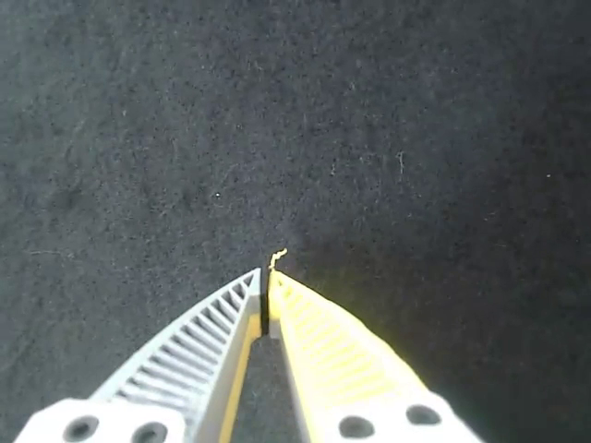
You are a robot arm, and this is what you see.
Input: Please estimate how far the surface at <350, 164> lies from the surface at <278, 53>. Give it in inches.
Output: 2.1 inches.
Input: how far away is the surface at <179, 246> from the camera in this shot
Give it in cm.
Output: 16.0 centimetres.
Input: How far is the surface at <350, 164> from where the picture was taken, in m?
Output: 0.148 metres.
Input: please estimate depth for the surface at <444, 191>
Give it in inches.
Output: 5.5 inches.
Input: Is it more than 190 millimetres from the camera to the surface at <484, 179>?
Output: No.
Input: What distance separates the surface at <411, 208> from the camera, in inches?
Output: 5.6 inches.
